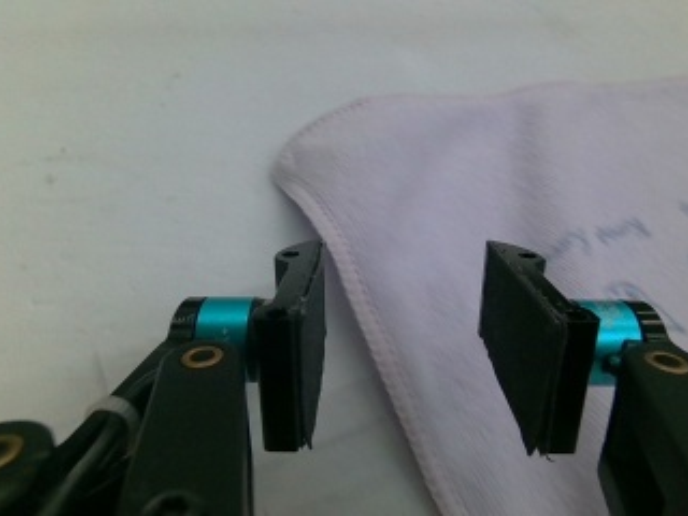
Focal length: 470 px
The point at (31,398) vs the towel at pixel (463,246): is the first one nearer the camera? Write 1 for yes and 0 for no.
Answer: 1
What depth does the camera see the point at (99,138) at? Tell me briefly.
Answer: It's roughly 5.9 in from the lens.
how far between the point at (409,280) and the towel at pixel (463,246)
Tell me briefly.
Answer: Close to 1.0 in.
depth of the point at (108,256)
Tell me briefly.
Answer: Maybe 4.9 in.
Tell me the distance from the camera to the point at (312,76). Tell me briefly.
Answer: About 7.6 in.
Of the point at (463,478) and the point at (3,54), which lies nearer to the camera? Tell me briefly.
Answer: The point at (463,478) is closest.
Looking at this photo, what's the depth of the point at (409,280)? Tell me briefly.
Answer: Estimated at 5.6 in.
